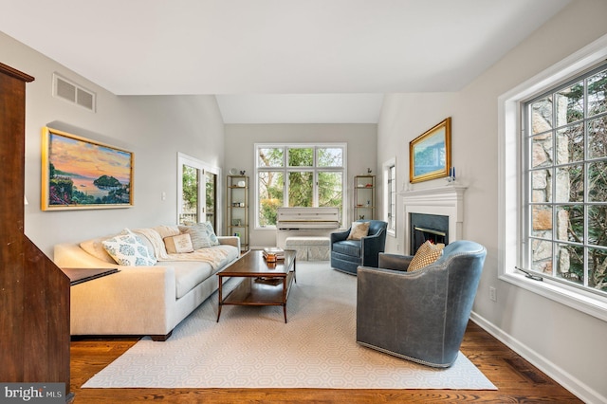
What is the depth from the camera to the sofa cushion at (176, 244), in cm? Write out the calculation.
Opposite edges: (164, 243), (192, 243)
Actual size across the view ~ 38.1 cm
Size in pixels = 192 - 164 = 28 px
Focal length ~ 280 px
Distance from the camera = focal length * actual size / size in pixels = 280 * 38.1 / 28 = 381.0 cm
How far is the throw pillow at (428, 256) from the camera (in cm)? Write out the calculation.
Opposite edges: (407, 271), (444, 244)
Actual size across the view ~ 37.8 cm
Size in pixels = sqrt((444 - 407)**2 + (271 - 244)**2) = 46 px
Distance from the camera = focal length * actual size / size in pixels = 280 * 37.8 / 46 = 230.1 cm
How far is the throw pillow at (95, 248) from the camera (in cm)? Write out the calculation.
Opposite edges: (78, 244), (116, 264)
Actual size across the view ~ 39.6 cm
Size in pixels = sqrt((116 - 78)**2 + (264 - 244)**2) = 43 px
Distance from the camera = focal length * actual size / size in pixels = 280 * 39.6 / 43 = 257.9 cm
